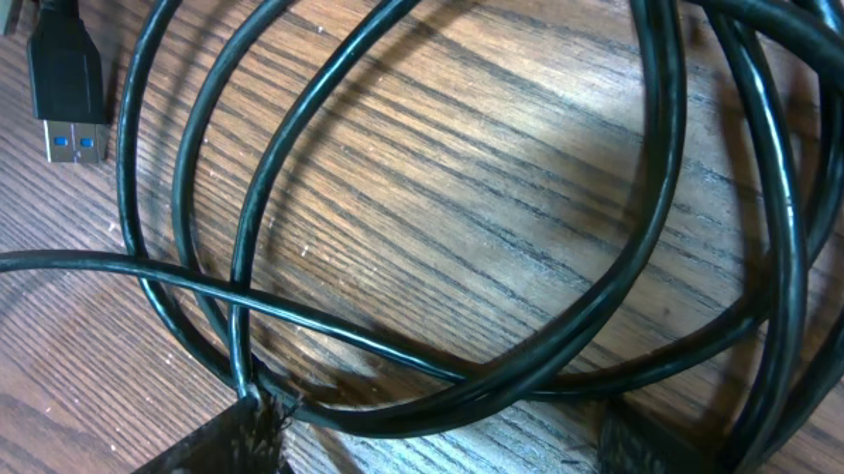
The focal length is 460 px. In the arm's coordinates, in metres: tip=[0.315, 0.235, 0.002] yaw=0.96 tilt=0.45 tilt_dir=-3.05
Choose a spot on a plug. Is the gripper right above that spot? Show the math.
Plug: pixel (62, 54)
Where the gripper would land: (456, 405)
Error right in the image ≈ -0.119 m
Error up in the image ≈ 0.088 m
Image right, in the arm's axes = (cos(yaw), sin(yaw)) = (cos(0.96), sin(0.96)) = (0.574, 0.819)
Image up, in the arm's axes = (-sin(yaw), cos(yaw)) = (-0.819, 0.574)
Move = error right × image right + error up × image up = -0.119 × (0.574, 0.819) + 0.088 × (-0.819, 0.574) = (-0.140, -0.047) m
New position = tip + move = (0.315, 0.235) + (-0.140, -0.047) = (0.175, 0.188) m
Length of the move = √((-0.140)² + (-0.047)²) = 0.148 m
Lined up (within 0.02 m)? 0.148 ≥ 0.02, so no
